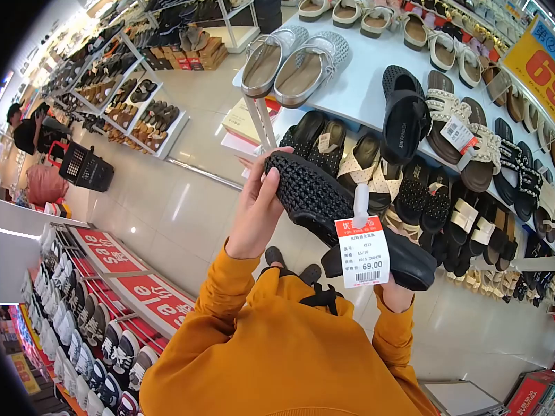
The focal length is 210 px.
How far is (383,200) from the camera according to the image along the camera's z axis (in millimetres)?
579

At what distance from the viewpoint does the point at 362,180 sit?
569mm

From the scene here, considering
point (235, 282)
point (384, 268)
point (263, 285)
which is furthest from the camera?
point (263, 285)

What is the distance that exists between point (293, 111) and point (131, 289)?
4.088ft

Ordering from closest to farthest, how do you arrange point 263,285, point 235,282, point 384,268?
point 384,268 → point 235,282 → point 263,285

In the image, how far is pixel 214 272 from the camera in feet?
1.003

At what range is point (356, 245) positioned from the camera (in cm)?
17.7

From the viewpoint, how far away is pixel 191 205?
1703 mm

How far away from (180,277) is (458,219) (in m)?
1.833

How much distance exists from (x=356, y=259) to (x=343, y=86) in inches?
12.85

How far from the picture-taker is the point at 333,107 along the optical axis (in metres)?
0.333

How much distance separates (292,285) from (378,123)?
19.29 inches

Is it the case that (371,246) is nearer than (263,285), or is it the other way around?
(371,246)

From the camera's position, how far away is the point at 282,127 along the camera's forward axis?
69.0 cm

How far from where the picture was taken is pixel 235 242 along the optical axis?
0.862 ft

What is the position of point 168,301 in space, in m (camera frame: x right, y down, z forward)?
(-0.689, 0.560, 1.106)

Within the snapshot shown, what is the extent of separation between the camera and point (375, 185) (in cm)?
56.2

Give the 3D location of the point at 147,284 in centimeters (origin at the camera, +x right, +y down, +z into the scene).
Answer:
(-89.2, 49.6, 117.3)

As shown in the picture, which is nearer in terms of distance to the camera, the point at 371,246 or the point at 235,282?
the point at 371,246

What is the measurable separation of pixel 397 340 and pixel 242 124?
3.143 feet

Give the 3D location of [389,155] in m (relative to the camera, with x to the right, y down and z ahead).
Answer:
(0.165, -0.081, 0.280)

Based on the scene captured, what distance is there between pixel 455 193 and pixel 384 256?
2.121ft
